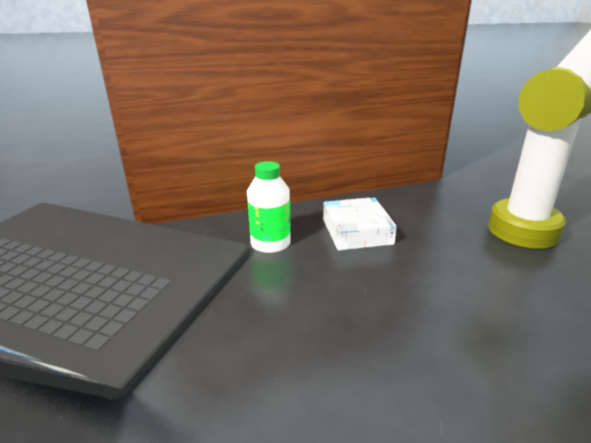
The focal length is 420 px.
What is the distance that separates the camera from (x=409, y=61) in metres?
0.626

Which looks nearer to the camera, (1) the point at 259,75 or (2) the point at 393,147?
(1) the point at 259,75

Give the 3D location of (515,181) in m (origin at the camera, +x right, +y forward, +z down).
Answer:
(0.290, 0.550, -0.053)

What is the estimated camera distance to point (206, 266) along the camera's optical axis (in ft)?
1.644

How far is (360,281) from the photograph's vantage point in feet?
1.611

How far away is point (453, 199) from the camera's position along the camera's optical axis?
679 mm

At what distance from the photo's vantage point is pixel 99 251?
1.748ft

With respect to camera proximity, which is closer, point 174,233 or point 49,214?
point 174,233

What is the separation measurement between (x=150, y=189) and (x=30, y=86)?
1230 mm

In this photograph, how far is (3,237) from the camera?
56.6 centimetres

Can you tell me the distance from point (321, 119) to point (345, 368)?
376 mm

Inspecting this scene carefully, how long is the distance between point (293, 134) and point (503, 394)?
42.4cm

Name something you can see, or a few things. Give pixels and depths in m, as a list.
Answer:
- box (358, 223): 0.552 m
- bottle (269, 209): 0.519 m
- laptop (64, 297): 0.453 m

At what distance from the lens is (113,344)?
0.393m

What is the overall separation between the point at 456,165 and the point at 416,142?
156mm

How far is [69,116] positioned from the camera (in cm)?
114.2

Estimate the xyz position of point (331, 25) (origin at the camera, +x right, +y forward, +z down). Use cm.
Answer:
(4.9, 56.7, -26.3)

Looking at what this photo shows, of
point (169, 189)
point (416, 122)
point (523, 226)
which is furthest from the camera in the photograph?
point (416, 122)
